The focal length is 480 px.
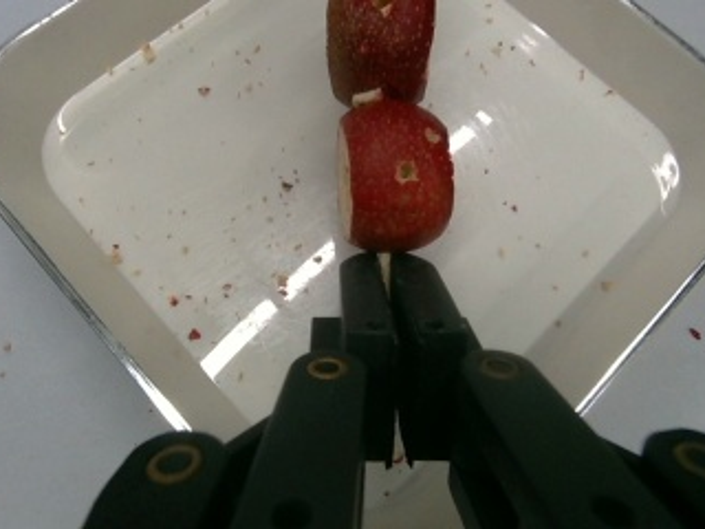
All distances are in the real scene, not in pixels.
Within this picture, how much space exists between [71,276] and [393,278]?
0.068 metres

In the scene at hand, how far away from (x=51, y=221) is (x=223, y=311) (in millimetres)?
46

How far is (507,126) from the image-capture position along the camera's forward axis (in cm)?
13.3

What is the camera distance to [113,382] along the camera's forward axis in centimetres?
11.0

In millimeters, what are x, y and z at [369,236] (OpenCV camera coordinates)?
(3, -5, 92)

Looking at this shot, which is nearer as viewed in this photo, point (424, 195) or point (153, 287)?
point (424, 195)

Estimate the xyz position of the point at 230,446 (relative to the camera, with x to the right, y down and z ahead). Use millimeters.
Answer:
(-17, 25, 65)

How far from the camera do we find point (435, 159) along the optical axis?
88 millimetres

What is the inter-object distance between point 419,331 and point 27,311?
9.7 centimetres

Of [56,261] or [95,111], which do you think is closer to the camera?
[56,261]

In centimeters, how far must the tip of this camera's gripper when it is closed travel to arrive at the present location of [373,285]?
2.4

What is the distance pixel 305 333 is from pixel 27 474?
6.9 centimetres

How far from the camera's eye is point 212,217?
119 millimetres

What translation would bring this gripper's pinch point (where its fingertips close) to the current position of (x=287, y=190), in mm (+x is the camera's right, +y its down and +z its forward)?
(-22, -27, 9)

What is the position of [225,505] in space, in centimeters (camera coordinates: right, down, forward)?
(-1.5, 2.8, 5.5)

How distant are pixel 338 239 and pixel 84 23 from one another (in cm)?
8.5

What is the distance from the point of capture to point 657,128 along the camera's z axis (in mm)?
136

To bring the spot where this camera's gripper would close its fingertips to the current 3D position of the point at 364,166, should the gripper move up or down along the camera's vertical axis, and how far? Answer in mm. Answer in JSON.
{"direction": "up", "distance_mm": 25}

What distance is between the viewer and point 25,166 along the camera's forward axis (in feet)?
0.375

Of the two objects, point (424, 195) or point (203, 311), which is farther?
point (203, 311)

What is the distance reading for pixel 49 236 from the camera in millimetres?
104

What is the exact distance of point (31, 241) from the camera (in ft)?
0.319

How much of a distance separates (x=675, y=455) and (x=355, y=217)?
5.9cm

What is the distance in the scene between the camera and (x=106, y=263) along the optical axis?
11.3 cm

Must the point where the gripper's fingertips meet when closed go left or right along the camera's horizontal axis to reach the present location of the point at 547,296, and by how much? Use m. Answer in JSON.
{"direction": "right", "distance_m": 0.044}
